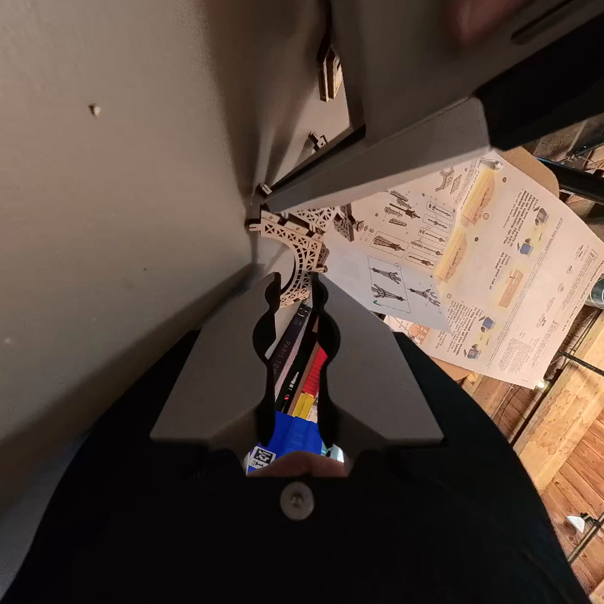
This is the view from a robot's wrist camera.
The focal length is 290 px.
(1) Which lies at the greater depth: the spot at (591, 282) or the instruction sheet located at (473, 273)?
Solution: The spot at (591, 282) is further away.
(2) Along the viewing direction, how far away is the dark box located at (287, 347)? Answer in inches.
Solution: Close to 12.4 inches.
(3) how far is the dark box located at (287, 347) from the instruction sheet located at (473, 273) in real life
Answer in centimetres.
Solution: Roughly 29.9 centimetres in a straight line.
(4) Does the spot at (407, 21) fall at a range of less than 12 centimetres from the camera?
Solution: Yes.
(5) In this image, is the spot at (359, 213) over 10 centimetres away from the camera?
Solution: Yes.
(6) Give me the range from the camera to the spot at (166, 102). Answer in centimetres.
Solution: Roughly 5.1 centimetres.
